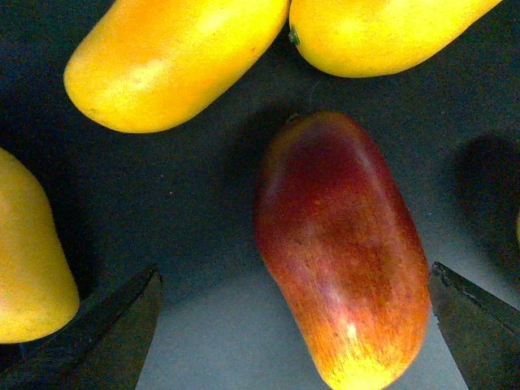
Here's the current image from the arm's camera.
[INFO] TCP approach distance the mango near column 336, row 237: 20 mm
[INFO] TCP lateral offset to the mango near column 336, row 237: Right: 20 mm
